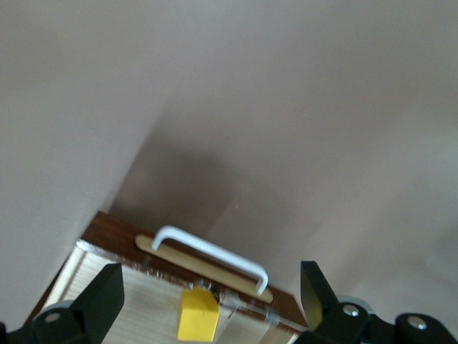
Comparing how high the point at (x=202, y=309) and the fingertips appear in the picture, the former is lower.
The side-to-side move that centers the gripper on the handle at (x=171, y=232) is 2.5 inches left.
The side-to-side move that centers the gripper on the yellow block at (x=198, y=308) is 1.2 inches left.
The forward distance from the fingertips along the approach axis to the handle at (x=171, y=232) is 8.2 inches.
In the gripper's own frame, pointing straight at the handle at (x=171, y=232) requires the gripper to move down.
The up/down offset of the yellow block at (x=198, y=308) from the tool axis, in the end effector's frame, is 6.2 inches down.
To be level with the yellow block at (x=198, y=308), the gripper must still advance 8.0 inches.
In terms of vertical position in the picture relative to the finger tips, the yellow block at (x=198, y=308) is further down.
